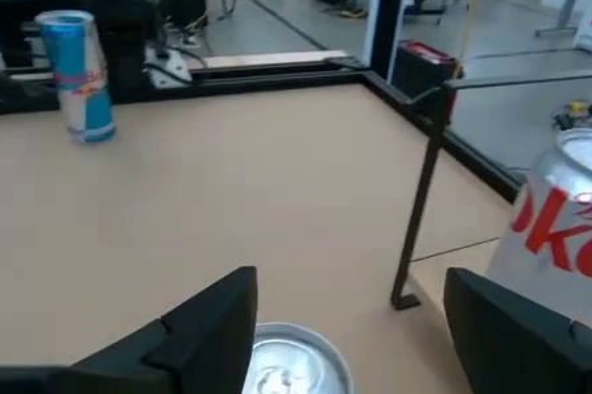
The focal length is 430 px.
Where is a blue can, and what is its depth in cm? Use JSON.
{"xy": [66, 25], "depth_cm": 42.9}
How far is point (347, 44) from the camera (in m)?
3.506
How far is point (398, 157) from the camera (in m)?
0.533
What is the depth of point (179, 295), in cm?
32.9
